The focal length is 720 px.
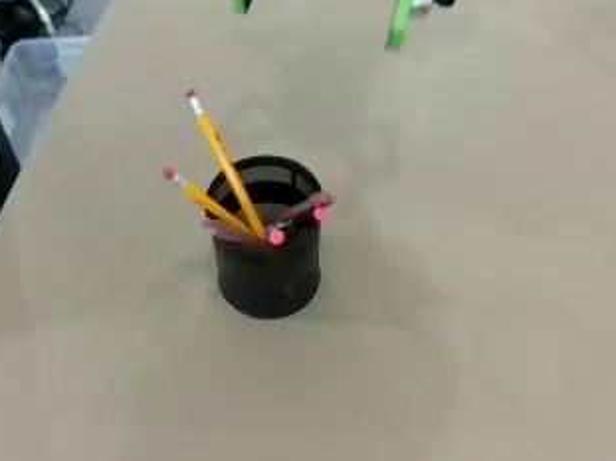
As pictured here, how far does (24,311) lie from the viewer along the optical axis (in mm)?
557

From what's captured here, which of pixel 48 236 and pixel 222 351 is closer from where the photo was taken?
pixel 222 351

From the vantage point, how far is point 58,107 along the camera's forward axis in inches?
27.00

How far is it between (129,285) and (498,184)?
33.6 centimetres

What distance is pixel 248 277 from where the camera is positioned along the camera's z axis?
1.689 ft

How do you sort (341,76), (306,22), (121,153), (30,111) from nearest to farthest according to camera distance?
(121,153) < (341,76) < (306,22) < (30,111)

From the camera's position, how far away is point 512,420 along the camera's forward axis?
0.515 metres

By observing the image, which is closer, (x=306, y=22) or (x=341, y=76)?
(x=341, y=76)

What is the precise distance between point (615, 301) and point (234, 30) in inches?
18.31

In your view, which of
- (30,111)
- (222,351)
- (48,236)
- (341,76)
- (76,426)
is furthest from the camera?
(30,111)

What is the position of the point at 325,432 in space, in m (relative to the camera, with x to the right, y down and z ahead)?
(0.015, 0.146, 0.508)

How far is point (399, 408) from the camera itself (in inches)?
20.48

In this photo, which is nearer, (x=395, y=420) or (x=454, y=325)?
(x=395, y=420)

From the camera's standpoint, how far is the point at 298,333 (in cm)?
55.3

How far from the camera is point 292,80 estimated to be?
706mm

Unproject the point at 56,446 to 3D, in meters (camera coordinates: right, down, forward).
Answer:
(-0.186, 0.159, 0.494)

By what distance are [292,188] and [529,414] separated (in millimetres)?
247

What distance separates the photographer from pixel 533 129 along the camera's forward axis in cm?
67.9

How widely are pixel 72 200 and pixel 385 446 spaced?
34.5cm

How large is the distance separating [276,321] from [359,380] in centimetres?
8.1

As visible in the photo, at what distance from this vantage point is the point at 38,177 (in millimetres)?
636

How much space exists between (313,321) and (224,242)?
4.47 inches

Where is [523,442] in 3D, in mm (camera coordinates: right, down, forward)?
(164, 153, 506)
